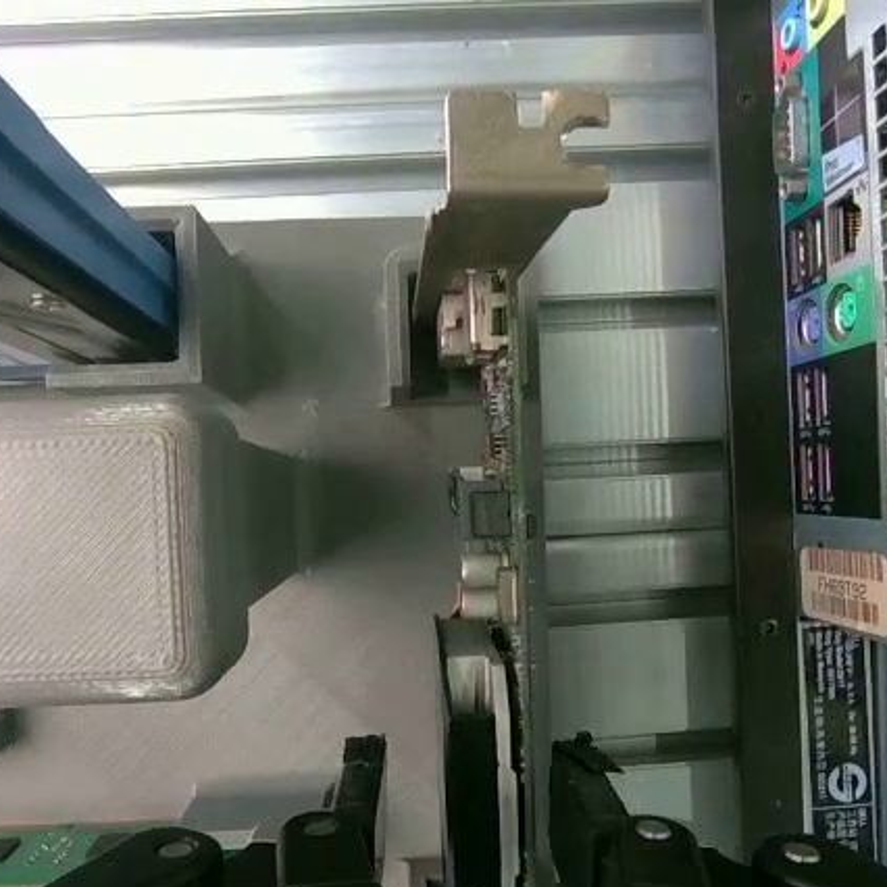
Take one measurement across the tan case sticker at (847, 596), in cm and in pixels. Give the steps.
True size ≈ 1.7 cm
Opposite edges: (847, 550), (847, 627)
Apparent size = 627 - 550 = 77 px
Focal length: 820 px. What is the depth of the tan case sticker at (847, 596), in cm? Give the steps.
Depth = focal length · true size / apparent size = 820 · 1.7 / 77 = 18.1 cm
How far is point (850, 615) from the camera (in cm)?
18.2
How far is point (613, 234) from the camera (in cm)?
22.2
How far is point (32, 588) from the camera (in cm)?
7.3
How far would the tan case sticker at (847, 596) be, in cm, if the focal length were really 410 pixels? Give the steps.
Depth = focal length · true size / apparent size = 410 · 1.7 / 77 = 9.1 cm
